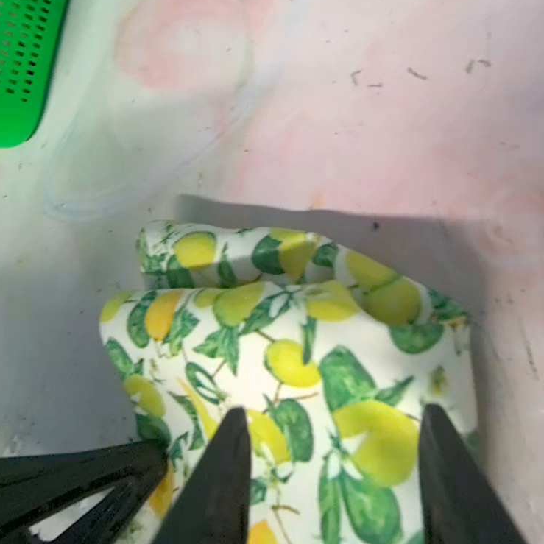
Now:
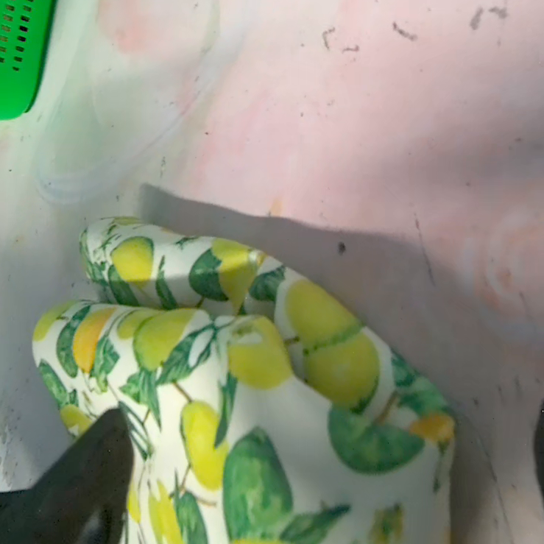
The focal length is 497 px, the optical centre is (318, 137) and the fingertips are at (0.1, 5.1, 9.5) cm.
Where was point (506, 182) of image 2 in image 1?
[495, 171]
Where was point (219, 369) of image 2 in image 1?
[299, 315]
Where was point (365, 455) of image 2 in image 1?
[415, 344]
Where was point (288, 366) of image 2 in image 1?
[356, 304]
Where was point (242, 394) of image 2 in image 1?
[322, 327]
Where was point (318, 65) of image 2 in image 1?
[348, 97]
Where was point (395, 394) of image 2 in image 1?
[433, 313]
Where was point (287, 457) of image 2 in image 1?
[365, 358]
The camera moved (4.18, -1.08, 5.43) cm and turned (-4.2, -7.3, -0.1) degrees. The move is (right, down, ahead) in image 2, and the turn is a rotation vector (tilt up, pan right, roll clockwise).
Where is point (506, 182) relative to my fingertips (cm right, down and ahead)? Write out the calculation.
Match in image 1: (495, 171)
Lens distortion: small
Without the rotation = (495, 171) rotated by (4.2, 7.3, 0.1) degrees = (570, 136)
Parallax in x = 570 − 506 = 64 px
Pixels from centre = 570 − 318 = 252 px
Depth = (focal length × move right − pixels from centre × move ahead) ÷ parallax = (497 × 4.18 − 252 × 5.43) ÷ 64 = (2077.46 − 1368.36) ÷ 64 = 709.1 ÷ 64 = 11.1 cm
Right of the camera = (x − centre x) × depth ÷ focal length = (506 − 318) × 11.1 ÷ 497 = 4.2 cm
Down from the camera = (y − centre y) × depth ÷ focal length = (182 − 137) × 11.1 ÷ 497 = 1.0 cm
From the fingertips = (right, down, depth) − fingertips = (4.2, 1.0, 11.1) − (0.1, 5.1, 9.5) = (4.1, -4.1, 1.6) cm
Between the fingers? no
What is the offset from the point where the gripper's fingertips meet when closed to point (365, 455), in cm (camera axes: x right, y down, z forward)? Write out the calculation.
Match in image 1: (415, 344)
Lens distortion: small
Without the rotation = (415, 344) rotated by (4.2, 7.3, 0.1) degrees = (479, 309)
Parallax in y = 309 − 455 = -146 px
Pixels from centre = 309 − 137 = 172 px
Depth = (focal length × move down − pixels from centre × move ahead) ÷ parallax = (497 × (-1.08) − 172 × 5.43) ÷ (-146) = (-536.76 − 933.96) ÷ (-146) = -1470.72 ÷ (-146) = 10.1 cm
Right of the camera ≈ 0.9 cm
Down from the camera ≈ 6.0 cm
From the fingertips = (right, down, depth) − fingertips = (0.9, 6.0, 10.1) − (0.1, 5.1, 9.5) = (0.8, 0.9, 0.6) cm
Between the fingers? maybe
